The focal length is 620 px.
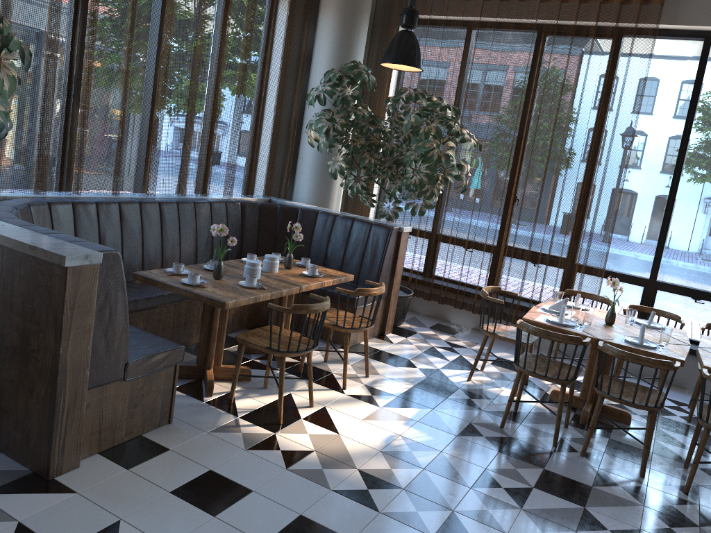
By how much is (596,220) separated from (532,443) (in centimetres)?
291

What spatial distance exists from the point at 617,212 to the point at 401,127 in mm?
2381

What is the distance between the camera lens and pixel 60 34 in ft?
15.0

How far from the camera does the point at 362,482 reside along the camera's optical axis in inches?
138

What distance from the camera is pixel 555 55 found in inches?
257

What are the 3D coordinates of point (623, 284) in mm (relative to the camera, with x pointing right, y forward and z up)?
(2899, 6646, -474)

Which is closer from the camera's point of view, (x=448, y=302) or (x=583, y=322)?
(x=583, y=322)

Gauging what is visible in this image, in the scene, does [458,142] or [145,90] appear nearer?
[145,90]

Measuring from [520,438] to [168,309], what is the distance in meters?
2.86

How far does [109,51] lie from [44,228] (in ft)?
6.93

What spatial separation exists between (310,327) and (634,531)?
2.60 meters

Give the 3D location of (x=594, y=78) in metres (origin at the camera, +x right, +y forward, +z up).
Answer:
(2.46, 6.34, 1.67)

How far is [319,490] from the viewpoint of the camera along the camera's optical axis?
132 inches

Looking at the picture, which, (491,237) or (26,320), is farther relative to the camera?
(491,237)

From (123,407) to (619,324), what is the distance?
3862 millimetres

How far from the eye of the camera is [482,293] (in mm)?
5360

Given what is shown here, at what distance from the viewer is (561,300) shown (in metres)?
5.40

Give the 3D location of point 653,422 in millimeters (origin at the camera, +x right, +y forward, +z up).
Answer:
(2142, 4418, -1313)

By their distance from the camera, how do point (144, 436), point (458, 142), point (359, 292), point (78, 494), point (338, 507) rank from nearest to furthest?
point (78, 494)
point (338, 507)
point (144, 436)
point (359, 292)
point (458, 142)

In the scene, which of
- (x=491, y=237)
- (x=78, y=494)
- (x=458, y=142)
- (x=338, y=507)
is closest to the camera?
(x=78, y=494)

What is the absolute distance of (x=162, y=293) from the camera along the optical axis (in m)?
4.82

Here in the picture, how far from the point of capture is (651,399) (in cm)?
424

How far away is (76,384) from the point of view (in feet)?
10.1
